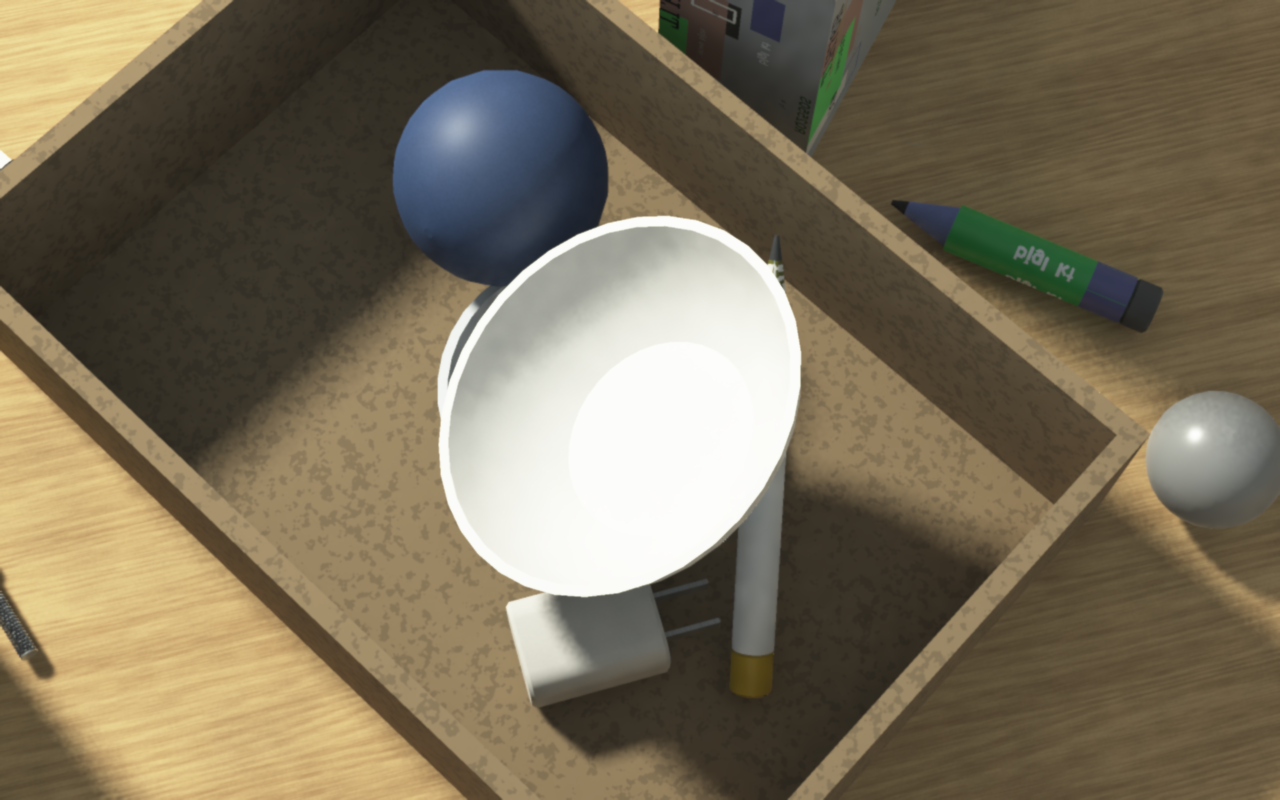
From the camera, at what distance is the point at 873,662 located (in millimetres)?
634

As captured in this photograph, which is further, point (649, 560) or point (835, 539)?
point (835, 539)

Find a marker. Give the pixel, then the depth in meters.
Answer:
(1038, 263), 0.670 meters

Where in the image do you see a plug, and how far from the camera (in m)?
(593, 640), 0.612 m

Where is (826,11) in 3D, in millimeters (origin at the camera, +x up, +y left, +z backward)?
(114, -55, -603)

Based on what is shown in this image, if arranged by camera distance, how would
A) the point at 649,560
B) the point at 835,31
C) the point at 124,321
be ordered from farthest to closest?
the point at 124,321, the point at 835,31, the point at 649,560

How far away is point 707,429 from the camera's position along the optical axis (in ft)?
1.962

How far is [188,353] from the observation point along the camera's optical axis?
667 millimetres

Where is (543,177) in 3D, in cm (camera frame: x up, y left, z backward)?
(6.6, 2.9, -60.9)

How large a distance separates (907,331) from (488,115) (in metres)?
0.146

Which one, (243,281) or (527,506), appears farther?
(243,281)

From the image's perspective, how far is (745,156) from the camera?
0.632 metres

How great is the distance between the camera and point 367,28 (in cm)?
71.2

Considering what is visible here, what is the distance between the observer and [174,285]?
67.6 centimetres

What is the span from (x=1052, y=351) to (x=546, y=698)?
0.669 feet

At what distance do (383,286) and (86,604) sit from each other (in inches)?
5.46

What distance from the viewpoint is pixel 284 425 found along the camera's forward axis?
659mm

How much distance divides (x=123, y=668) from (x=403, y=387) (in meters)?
0.124

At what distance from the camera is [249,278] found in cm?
67.7
